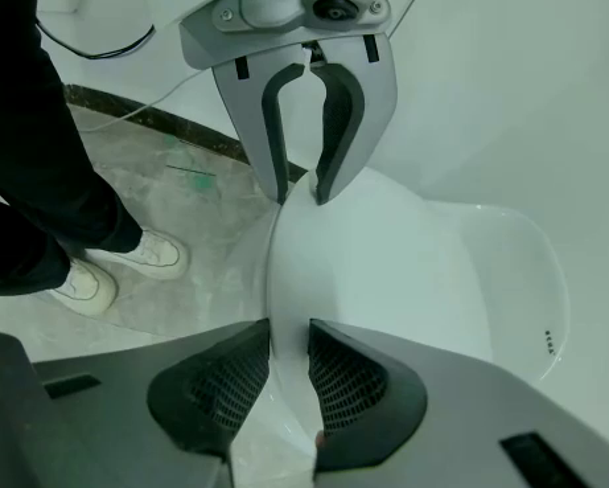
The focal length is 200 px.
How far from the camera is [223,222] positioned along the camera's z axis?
22.93 inches

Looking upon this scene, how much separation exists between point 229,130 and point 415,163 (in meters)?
0.69

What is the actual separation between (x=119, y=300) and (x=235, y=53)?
617 mm

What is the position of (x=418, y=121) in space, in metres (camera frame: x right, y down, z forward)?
(0.373, -0.387, 0.530)

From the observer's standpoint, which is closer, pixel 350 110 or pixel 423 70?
pixel 350 110

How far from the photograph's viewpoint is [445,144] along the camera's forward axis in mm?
601

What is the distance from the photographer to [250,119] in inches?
3.81

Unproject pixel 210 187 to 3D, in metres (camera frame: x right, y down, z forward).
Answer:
(-0.296, -0.177, 0.573)

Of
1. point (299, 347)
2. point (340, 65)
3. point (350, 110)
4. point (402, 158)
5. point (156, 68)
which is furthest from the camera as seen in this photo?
point (402, 158)

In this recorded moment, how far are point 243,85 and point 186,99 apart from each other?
0.56 meters

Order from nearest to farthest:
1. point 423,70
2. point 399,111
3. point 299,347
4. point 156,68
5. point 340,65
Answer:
point 340,65 → point 299,347 → point 156,68 → point 423,70 → point 399,111

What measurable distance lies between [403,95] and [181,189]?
0.71m

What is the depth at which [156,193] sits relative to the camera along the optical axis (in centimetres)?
47.9

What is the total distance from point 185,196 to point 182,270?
21.9 centimetres

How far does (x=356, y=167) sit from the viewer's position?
0.412 feet

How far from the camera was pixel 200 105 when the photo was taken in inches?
17.53

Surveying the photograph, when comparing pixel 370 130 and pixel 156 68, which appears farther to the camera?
pixel 156 68

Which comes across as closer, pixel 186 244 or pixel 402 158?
pixel 186 244

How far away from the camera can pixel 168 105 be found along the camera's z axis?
423 mm

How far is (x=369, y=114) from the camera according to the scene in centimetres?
9.6

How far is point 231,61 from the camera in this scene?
72 mm

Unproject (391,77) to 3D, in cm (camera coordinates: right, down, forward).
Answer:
(4.8, -8.7, 8.1)

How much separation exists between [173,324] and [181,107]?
615mm
